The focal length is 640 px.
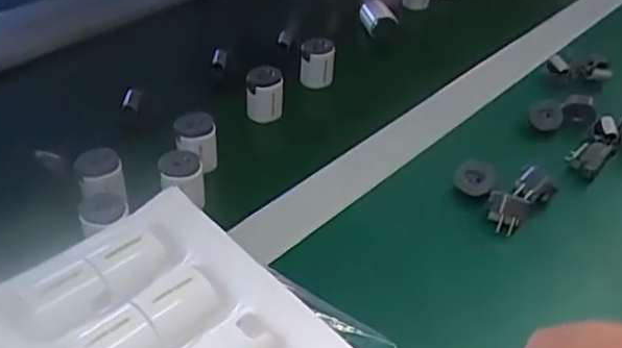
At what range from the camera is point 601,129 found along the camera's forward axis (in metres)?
0.54

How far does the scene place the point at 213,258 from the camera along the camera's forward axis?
0.35 metres

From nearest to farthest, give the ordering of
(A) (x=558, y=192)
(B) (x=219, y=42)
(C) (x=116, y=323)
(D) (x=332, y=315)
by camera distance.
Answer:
(C) (x=116, y=323) → (D) (x=332, y=315) → (A) (x=558, y=192) → (B) (x=219, y=42)

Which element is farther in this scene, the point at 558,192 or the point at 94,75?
the point at 94,75

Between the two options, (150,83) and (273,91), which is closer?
(273,91)

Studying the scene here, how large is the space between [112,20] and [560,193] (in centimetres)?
83.8

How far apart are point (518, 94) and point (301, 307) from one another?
14.06 inches

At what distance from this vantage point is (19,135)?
1193 mm

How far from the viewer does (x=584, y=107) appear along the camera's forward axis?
21.54 inches

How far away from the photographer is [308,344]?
31.4 centimetres

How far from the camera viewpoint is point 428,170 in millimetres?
498

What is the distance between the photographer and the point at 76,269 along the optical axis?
0.33 m

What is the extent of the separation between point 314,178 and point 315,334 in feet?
0.65

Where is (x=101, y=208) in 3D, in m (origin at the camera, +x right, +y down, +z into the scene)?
(-0.136, 0.023, 0.415)

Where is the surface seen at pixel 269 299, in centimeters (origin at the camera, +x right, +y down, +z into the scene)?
(-2.2, 6.6, 33.3)

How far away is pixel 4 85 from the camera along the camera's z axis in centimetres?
115.7

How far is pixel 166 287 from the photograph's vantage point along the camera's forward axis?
32.1cm

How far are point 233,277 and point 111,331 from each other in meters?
0.07

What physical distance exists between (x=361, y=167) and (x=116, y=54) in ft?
2.34

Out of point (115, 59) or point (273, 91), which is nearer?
point (273, 91)

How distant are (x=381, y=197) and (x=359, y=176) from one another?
6.7cm

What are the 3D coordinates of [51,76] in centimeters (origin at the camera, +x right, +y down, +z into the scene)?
(-46.4, -17.5, 114.0)

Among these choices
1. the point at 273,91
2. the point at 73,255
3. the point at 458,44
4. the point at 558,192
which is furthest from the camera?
the point at 458,44
